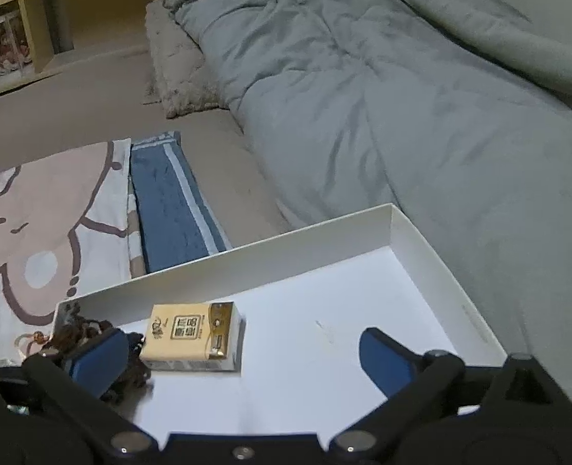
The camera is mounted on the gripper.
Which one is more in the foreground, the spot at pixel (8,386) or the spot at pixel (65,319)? The spot at pixel (8,386) is closest.
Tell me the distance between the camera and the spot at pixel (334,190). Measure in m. The camera is 0.40 m from the spot at pixel (334,190).
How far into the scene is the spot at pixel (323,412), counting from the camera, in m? The camera is 0.25 m from the spot at pixel (323,412).
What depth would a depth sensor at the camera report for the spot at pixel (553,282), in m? I'd say 0.21 m.
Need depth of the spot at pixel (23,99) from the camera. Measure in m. The spot at pixel (23,99) sits about 0.78 m away.
